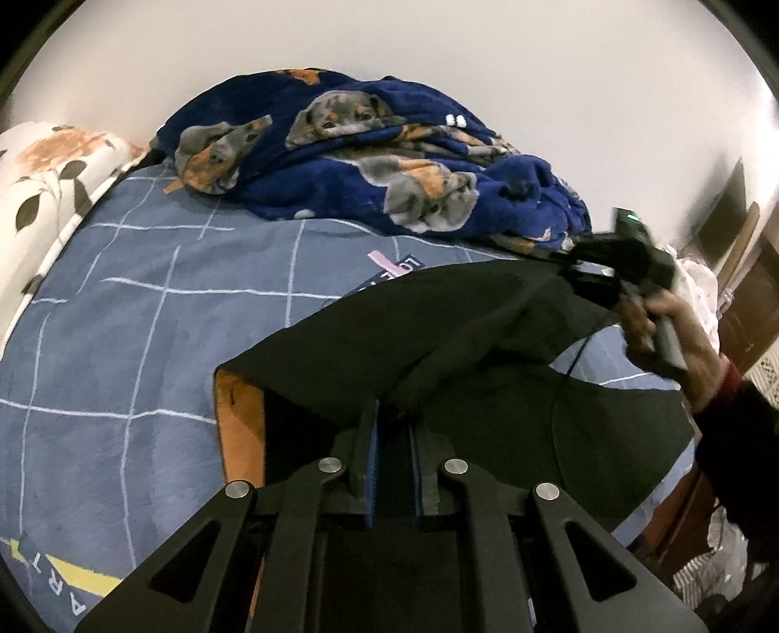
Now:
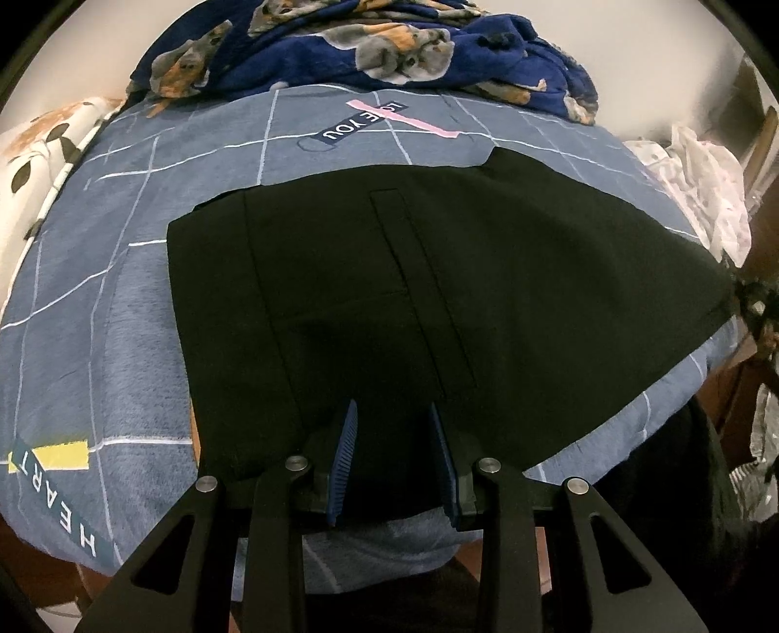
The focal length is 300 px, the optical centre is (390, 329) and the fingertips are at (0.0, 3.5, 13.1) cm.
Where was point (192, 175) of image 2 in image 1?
[211, 325]
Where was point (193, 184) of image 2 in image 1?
[213, 344]
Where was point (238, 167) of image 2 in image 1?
[260, 330]
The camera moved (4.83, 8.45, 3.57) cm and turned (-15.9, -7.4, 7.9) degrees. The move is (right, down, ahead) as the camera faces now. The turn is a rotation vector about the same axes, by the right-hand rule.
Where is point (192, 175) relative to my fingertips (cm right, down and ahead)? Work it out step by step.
In image 1: (211, 325)
Lens distortion: too large to triangulate
Estimated depth: about 19.0 cm
Right of the camera: about -17.0 cm
Down from the camera: about -13.3 cm
From the fingertips = (right, down, depth) - fingertips = (-17.0, -13.3, 19.0) - (0.0, 3.5, 13.1) = (-17.0, -16.8, 5.9) cm
Between the fingers? no
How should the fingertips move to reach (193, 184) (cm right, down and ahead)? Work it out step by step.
In image 1: (213, 344)
Lens distortion: too large to triangulate
Estimated depth: about 18.5 cm
Right of the camera: about -16.2 cm
Down from the camera: about -11.9 cm
From the fingertips = (right, down, depth) - fingertips = (-16.2, -11.9, 18.5) - (0.0, 3.5, 13.1) = (-16.2, -15.4, 5.4) cm
Between the fingers? no
